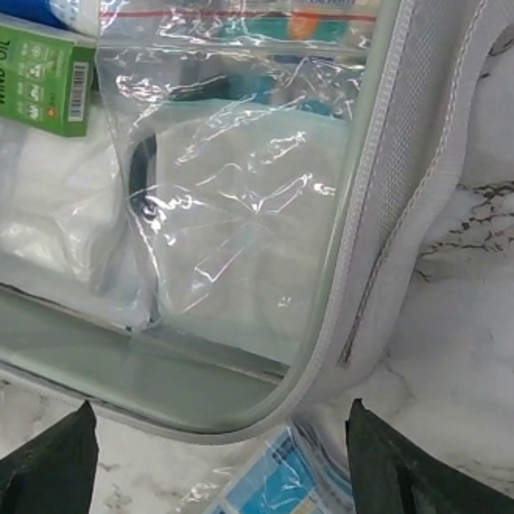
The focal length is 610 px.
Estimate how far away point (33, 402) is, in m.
0.309
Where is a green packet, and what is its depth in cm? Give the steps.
Pixel: (25, 72)
Edge pixels: (9, 117), (36, 23)
Span in pixels = sqrt((36 - 9)^2 + (117 - 23)^2) = 98 px
Actual span ≈ 3.8 cm
Distance from the camera = focal length * actual span / span in pixels = 610 * 3.8 / 98 = 23.7 cm
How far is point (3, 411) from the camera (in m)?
0.319
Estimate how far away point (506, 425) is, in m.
0.211
